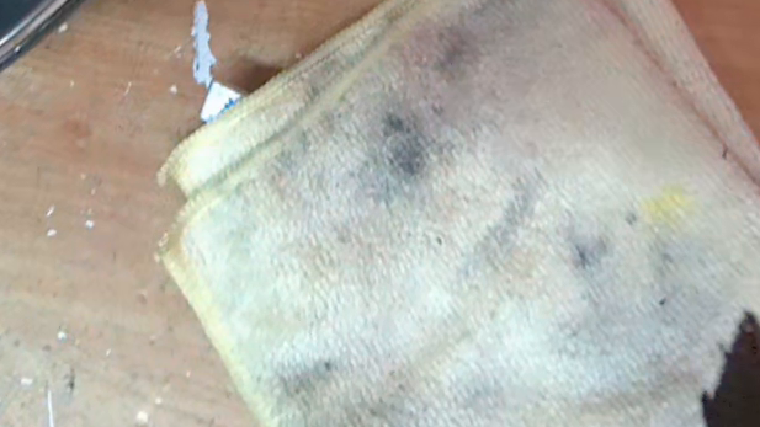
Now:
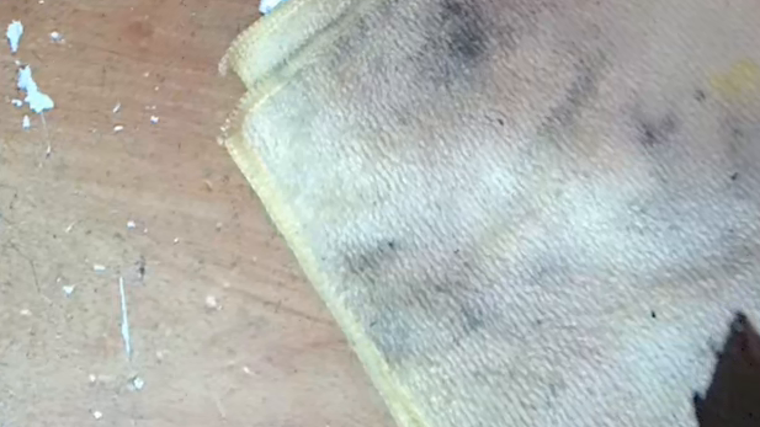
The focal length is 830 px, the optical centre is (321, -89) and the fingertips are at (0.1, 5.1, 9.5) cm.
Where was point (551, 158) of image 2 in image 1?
[487, 278]
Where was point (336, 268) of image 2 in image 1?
[271, 390]
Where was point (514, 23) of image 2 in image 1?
[454, 140]
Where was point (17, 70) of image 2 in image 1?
out of view
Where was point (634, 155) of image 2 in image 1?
[568, 277]
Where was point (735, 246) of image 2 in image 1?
[662, 372]
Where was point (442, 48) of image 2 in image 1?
[383, 164]
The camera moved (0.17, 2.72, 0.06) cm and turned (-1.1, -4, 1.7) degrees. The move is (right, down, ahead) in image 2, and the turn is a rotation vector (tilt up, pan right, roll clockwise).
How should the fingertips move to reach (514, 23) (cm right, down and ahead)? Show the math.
Match in image 1: (454, 140)
Lens distortion: small, but non-square pixels can throw off triangulation
Estimated depth ≈ 25.1 cm
Right of the camera ≈ 5.8 cm
Down from the camera ≈ 3.2 cm
From the fingertips = (right, down, depth) − fingertips = (5.8, 3.2, 25.1) − (0.1, 5.1, 9.5) = (5.7, -1.9, 15.6) cm
Between the fingers? no
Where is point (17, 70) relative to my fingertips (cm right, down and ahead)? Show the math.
Match in image 1: out of view, so can't triangulate
Estimated depth ≈ 28.7 cm
Right of the camera ≈ -10.5 cm
Down from the camera ≈ 5.2 cm
From the fingertips = (right, down, depth) − fingertips = (-10.5, 5.2, 28.7) − (0.1, 5.1, 9.5) = (-10.6, 0.1, 19.2) cm
Between the fingers? no
